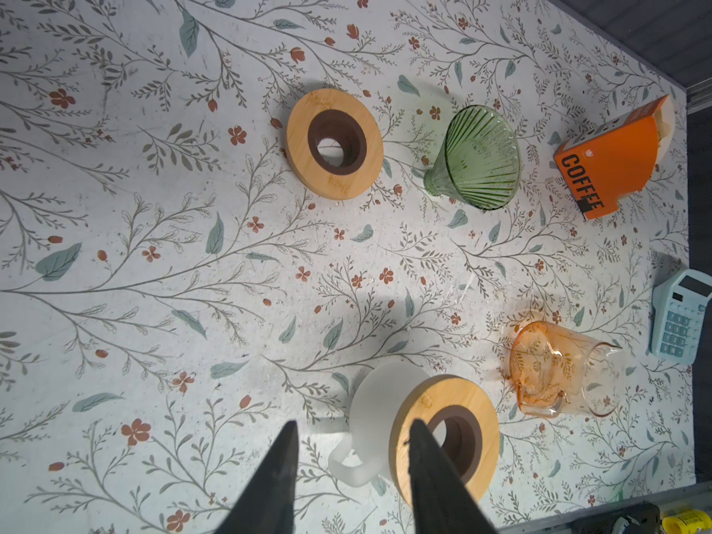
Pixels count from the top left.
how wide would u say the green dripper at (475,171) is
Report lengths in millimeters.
82 mm
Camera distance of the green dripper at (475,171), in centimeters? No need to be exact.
34 cm
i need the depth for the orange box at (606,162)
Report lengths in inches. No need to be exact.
16 in
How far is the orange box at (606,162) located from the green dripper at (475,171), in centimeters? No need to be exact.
21 cm
